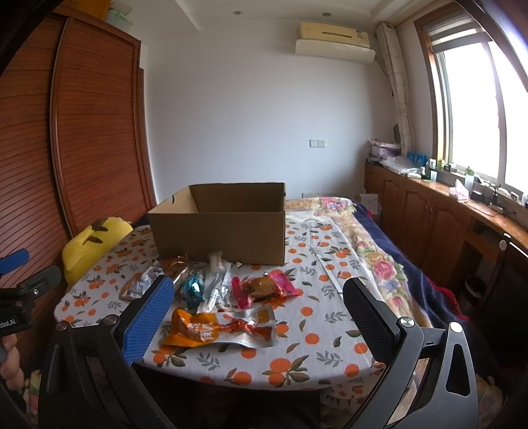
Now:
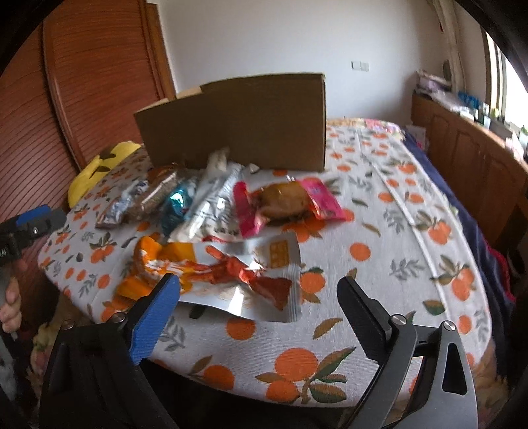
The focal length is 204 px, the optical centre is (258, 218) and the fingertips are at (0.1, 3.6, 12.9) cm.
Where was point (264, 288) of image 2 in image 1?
[258, 332]
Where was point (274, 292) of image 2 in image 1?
[264, 334]
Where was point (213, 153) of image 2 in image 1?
[212, 255]
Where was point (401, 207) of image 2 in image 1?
[334, 282]
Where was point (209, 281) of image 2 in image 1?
[228, 332]
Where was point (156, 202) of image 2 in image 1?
[177, 286]
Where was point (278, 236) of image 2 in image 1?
[261, 307]
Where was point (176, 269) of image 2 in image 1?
[208, 327]
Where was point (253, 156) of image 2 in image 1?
[237, 255]
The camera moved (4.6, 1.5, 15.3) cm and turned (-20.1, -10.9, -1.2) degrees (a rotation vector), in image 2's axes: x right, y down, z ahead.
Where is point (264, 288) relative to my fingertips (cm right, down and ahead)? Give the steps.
Same point in image 1: (258, 332)
Lens distortion: too large to triangulate
Estimated depth ≈ 14.0 cm
Right of the camera ≈ 0.5 cm
Down from the camera ≈ 5.0 cm
From the fingertips = (right, down, depth) - fingertips = (0.5, 5.0, 14.0) - (0.1, 3.6, 12.9) = (0.4, 1.4, 1.1) cm
Between the fingers? maybe
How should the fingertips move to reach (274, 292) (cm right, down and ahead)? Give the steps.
Same point in image 1: (264, 334)
Lens distortion: too large to triangulate
Estimated depth ≈ 13.5 cm
Right of the camera ≈ 1.1 cm
Down from the camera ≈ 5.2 cm
From the fingertips = (right, down, depth) - fingertips = (1.1, 5.2, 13.5) - (0.1, 3.6, 12.9) = (1.0, 1.6, 0.6) cm
Between the fingers? maybe
